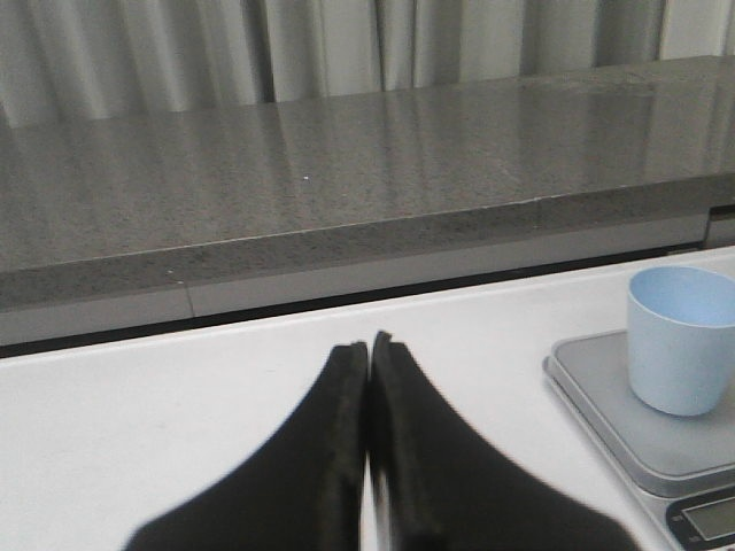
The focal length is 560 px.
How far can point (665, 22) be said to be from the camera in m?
1.171

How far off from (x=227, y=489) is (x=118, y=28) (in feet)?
3.784

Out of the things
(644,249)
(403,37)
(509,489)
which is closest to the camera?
(509,489)

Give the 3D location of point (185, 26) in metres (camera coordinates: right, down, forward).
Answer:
(-0.334, -0.408, 1.037)

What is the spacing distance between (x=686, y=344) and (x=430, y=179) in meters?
0.363

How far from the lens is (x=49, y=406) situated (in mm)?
500

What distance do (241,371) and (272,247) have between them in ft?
0.405

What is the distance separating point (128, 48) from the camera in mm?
1060

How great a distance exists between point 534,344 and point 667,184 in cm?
23.9

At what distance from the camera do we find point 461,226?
585mm

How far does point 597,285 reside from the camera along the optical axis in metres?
0.613

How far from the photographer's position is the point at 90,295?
21.90 inches

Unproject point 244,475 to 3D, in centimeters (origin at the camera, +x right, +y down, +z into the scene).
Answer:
(-1.5, 2.8, 7.0)

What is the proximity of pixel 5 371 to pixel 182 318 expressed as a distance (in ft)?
0.552

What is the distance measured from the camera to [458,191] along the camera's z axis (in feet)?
2.042

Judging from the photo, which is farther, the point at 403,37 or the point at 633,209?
the point at 403,37

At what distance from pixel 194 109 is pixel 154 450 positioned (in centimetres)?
80.1

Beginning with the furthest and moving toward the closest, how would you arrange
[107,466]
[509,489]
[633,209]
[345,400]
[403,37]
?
[403,37] → [633,209] → [107,466] → [345,400] → [509,489]

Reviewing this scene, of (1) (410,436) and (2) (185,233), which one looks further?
(2) (185,233)

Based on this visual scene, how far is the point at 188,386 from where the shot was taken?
51.1 cm

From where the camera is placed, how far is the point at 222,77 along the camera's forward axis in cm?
109.4

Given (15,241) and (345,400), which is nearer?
(345,400)

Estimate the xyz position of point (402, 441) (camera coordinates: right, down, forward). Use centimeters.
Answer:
(0.5, 2.7, 8.1)
